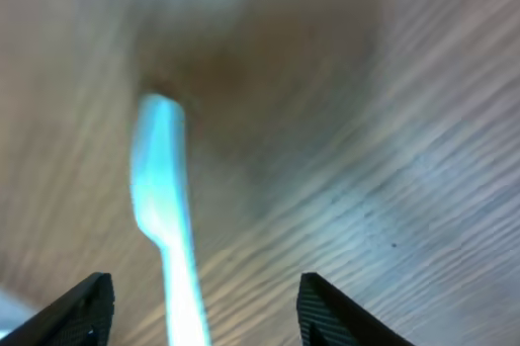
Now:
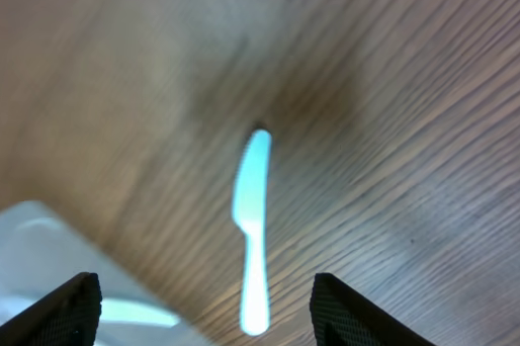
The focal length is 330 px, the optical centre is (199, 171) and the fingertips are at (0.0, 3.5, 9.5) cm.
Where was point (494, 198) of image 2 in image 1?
[512, 186]
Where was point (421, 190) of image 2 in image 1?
[408, 177]
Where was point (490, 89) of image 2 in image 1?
out of view
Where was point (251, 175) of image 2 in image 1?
[159, 166]
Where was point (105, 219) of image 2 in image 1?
out of view
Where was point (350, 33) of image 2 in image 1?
out of view
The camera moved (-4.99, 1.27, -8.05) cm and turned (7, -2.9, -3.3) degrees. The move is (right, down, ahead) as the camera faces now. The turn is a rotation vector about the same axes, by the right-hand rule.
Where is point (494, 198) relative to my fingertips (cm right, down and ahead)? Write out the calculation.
Same point in image 1: (512, 186)
Lens distortion: small
With the camera's turn undone = (512, 186) rotated by (-7, 2.9, 3.3) degrees = (549, 249)
Disparity in x = 549 - 494 = 55 px
Pixels from centre = 549 - 199 = 350 px
Depth = (focal length * move right - pixels from centre * move ahead) / disparity = (330 * (-4.99) - 350 * (-8.05)) / 55 = (-1646.7 - (-2817.5)) / 55 = 1170.8 / 55 = 21.3 cm
Right of the camera ~ 19.3 cm
Down from the camera ~ 1.8 cm
Offset = (right, down, depth) - fingertips = (19.3, 1.8, 21.3) - (0.0, 3.5, 9.5) = (19.3, -1.7, 11.8) cm
Is that point where the fingertips would close? no
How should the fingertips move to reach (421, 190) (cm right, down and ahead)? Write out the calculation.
Same point in image 1: (408, 177)
Lens distortion: small
With the camera's turn undone = (408, 177) rotated by (-7, 2.9, 3.3) degrees = (433, 232)
Disparity in y = 232 - 190 = 42 px
Pixels from centre = 232 - 171 = 61 px
Depth = (focal length * move down - pixels from centre * move ahead) / disparity = (330 * 1.27 - 61 * (-8.05)) / 42 = (419.1 - (-491.05)) / 42 = 910.15 / 42 = 21.7 cm
Right of the camera ~ 14.8 cm
Down from the camera ~ 1.3 cm
Offset = (right, down, depth) - fingertips = (14.8, 1.3, 21.7) - (0.0, 3.5, 9.5) = (14.8, -2.2, 12.2) cm
Is that point where the fingertips would close? no
